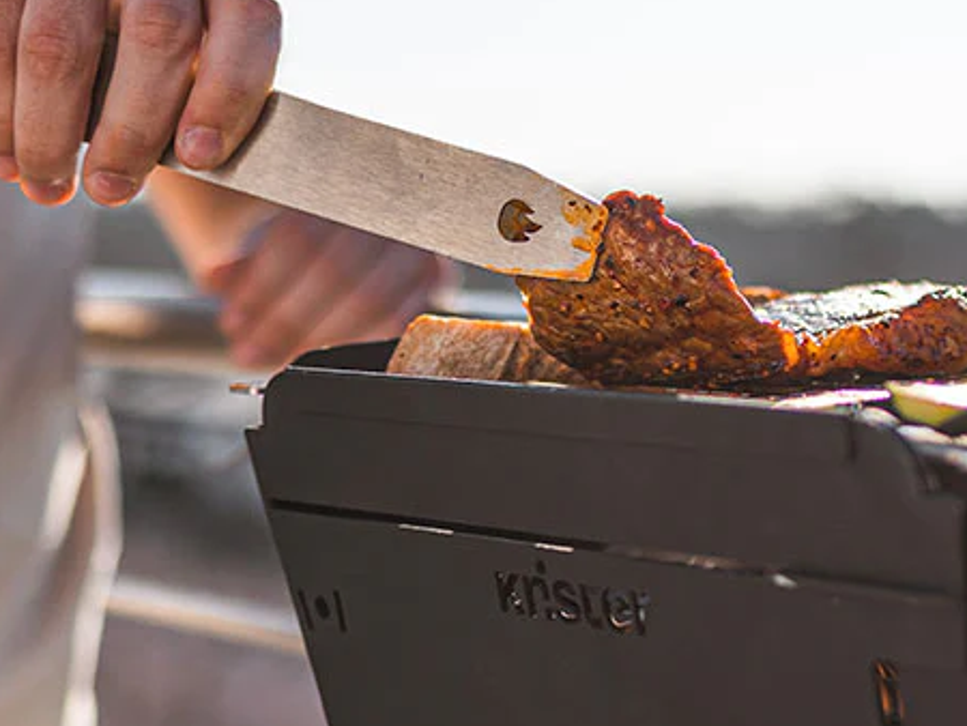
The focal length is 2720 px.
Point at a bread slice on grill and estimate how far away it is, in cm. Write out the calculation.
Location: (475, 351)
Edges: (398, 342), (587, 381)
Size in the image = √((587 − 398)² + (381 − 342)²) = 193 px
Physical size ≈ 7.3 cm
Depth = focal length × physical size / size in the image = 2720 × 7.3 / 193 = 102.9 cm
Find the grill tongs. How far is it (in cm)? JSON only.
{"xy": [374, 181], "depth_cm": 96.2}
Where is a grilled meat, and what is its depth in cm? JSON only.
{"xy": [738, 336], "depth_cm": 99.8}
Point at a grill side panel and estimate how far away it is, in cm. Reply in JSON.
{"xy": [645, 718], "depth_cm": 89.7}
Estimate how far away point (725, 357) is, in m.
1.00
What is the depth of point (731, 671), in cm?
86.8
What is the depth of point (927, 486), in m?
0.80
